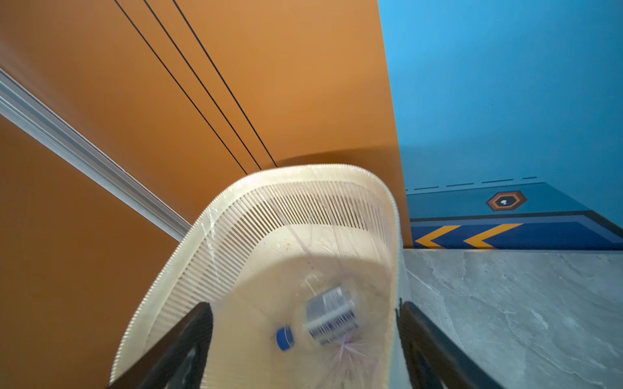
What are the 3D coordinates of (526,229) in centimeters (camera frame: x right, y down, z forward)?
(36.6, 6.3, 36.0)

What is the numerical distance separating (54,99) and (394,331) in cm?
62.4

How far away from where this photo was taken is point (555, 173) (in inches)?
11.17

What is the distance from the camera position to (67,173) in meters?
0.463

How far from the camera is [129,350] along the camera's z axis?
199mm

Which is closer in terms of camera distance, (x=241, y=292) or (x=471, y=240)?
(x=241, y=292)

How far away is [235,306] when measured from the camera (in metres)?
0.320

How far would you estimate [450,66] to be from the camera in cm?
22.6

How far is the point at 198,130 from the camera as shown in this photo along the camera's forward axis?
14.67 inches

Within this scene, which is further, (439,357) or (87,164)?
(87,164)

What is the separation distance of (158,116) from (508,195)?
565 mm

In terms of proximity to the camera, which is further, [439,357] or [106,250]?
[106,250]

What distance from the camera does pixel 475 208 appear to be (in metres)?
0.356

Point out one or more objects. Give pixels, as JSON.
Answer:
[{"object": "blurred blue-capped bottle", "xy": [328, 316]}]

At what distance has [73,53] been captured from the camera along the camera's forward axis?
1.047 ft

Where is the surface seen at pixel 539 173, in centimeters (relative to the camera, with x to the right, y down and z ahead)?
(31.1, -1.8, 28.9)

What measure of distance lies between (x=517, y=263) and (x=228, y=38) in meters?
0.538

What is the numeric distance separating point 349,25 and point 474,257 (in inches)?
16.37
